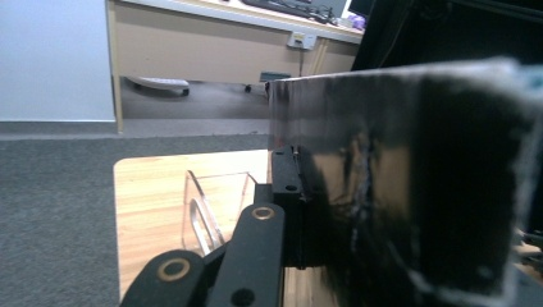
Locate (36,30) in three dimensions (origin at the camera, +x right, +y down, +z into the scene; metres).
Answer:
(-0.973, -0.511, 1.140)

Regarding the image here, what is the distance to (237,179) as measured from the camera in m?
0.364

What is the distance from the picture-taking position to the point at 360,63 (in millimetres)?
1638

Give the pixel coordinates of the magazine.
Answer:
[410, 186]

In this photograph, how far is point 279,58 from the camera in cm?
170.1

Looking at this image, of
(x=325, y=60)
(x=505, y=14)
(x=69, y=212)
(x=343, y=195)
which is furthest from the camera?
(x=325, y=60)

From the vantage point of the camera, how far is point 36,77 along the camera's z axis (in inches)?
48.80

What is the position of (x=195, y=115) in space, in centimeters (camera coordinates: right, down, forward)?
(-52.3, -25.8, 189.4)

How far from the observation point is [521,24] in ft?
3.865

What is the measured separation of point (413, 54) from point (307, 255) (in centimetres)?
184.4

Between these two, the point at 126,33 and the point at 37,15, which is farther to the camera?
the point at 126,33

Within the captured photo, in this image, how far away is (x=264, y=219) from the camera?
2.77 inches

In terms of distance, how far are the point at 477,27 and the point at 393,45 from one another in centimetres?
37.5

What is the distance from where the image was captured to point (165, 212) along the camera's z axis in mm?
432

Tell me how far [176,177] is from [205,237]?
238mm

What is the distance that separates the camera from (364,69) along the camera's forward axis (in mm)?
1658

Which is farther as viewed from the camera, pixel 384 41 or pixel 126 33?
pixel 384 41

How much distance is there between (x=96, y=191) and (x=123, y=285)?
1036 mm
